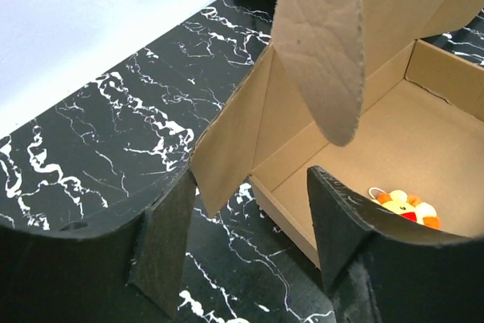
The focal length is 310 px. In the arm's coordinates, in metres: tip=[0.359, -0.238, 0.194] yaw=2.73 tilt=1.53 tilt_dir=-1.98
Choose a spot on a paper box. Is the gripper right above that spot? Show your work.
Paper box: at (280, 128)
Where the gripper would land: (279, 273)
Gap right in the picture ≈ 0.011 m
Gap up in the picture ≈ 0.080 m
Picture right, in the arm's axes = (cos(yaw), sin(yaw)) = (cos(2.73), sin(2.73)) = (-0.916, 0.400)
Picture up, in the arm's axes = (-sin(yaw), cos(yaw)) = (-0.400, -0.916)
Move = gap right × picture right + gap up × picture up = 0.011 × (-0.916, 0.400) + 0.080 × (-0.400, -0.916) = (-0.042, -0.069) m
New position = tip + move = (0.359, -0.238) + (-0.042, -0.069) = (0.317, -0.307) m
Distance to move = √((-0.042)² + (-0.069)²) = 0.081 m
Lined up (within 0.02 m)? 0.081 ≥ 0.02, so no
